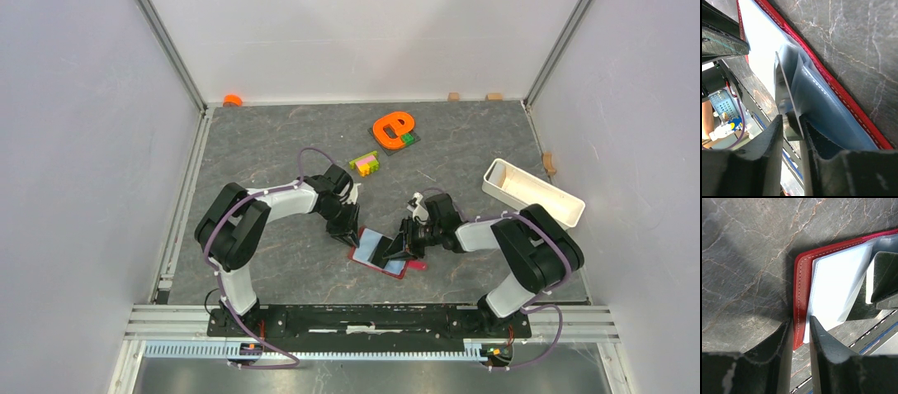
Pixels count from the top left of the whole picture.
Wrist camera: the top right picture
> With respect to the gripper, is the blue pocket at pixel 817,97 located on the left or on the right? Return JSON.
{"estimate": "right"}
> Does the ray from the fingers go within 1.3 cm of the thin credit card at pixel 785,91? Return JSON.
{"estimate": false}
